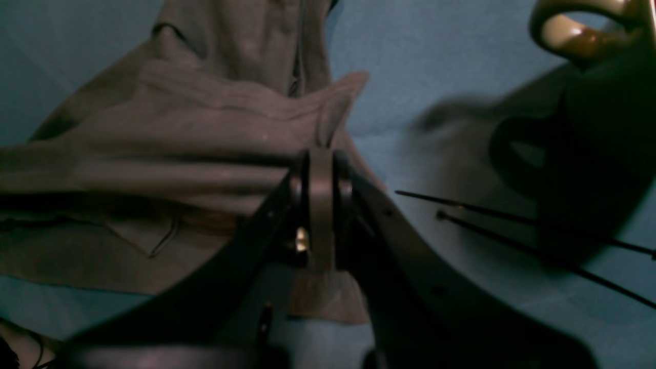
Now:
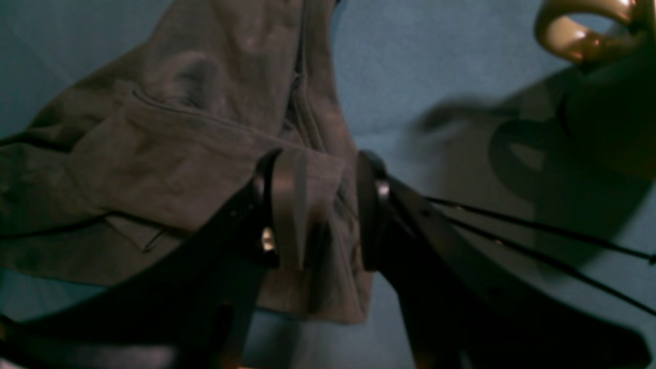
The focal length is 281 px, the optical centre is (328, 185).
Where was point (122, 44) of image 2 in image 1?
[121, 51]
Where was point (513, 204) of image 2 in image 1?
[514, 202]
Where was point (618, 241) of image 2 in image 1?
[621, 237]
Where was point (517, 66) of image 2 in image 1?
[515, 64]
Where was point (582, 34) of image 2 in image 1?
[578, 30]
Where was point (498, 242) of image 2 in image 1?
[499, 240]
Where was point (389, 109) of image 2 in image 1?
[387, 110]
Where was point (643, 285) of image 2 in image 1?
[647, 280]
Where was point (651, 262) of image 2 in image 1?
[653, 257]
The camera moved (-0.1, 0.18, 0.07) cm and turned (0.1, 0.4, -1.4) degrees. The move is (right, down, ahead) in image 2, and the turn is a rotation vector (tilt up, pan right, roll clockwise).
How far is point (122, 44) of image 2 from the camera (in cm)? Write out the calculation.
Match in image 1: (121, 51)
Lens distortion: small
Corrected for the turn = (121, 51) rotated by (-0.1, -0.4, 1.4) degrees = (121, 46)
Disparity in y = 46 − 44 = 2 px, too small to triangulate
Depth by eye ≈ 23.8 cm
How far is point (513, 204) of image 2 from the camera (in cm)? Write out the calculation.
Match in image 1: (514, 202)
Lens distortion: small
Corrected for the turn = (514, 202) rotated by (-0.1, -0.4, 1.4) degrees = (511, 207)
Disparity in y = 207 − 204 = 3 px, too small to triangulate
Depth by eye ≈ 16.8 cm
